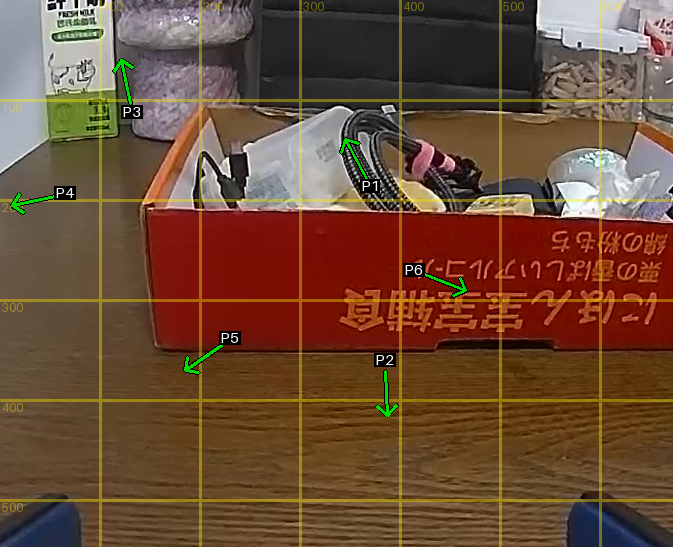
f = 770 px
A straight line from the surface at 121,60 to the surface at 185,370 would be 50.8 cm long.
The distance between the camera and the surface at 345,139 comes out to 38.6 cm.
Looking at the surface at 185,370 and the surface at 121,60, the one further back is the surface at 121,60.
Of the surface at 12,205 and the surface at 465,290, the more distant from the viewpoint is the surface at 12,205.
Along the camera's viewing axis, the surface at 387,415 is 31.8 cm out.
